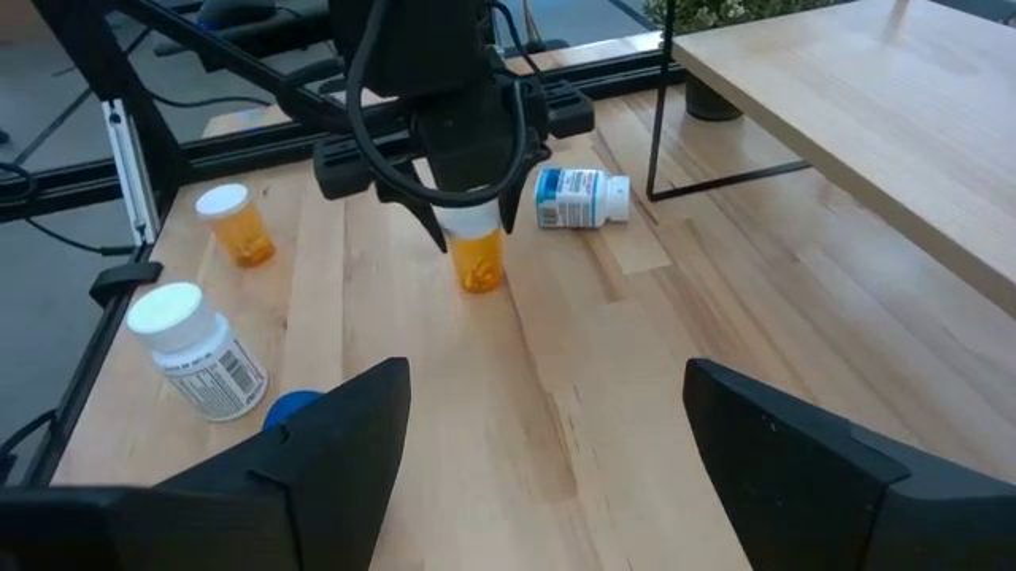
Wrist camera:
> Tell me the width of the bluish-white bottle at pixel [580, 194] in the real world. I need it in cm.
5.3cm
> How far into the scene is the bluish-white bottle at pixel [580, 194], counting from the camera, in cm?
44.4cm
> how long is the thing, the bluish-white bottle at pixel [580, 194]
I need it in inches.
3.2in
